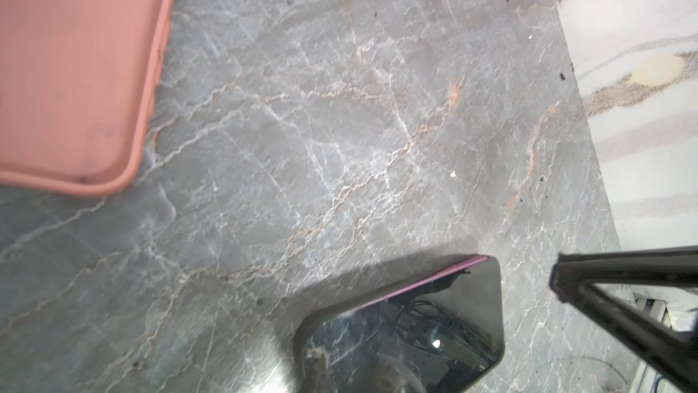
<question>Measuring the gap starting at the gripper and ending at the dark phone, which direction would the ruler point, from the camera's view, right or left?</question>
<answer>right</answer>
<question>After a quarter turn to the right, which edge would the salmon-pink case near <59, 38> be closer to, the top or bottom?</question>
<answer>top</answer>
